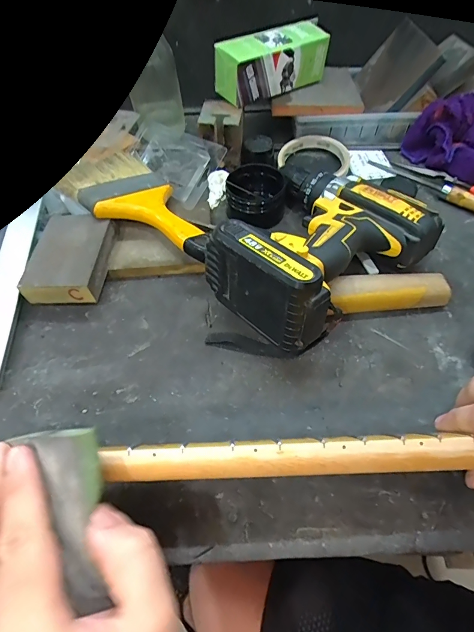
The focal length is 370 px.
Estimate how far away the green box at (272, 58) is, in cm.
45.8
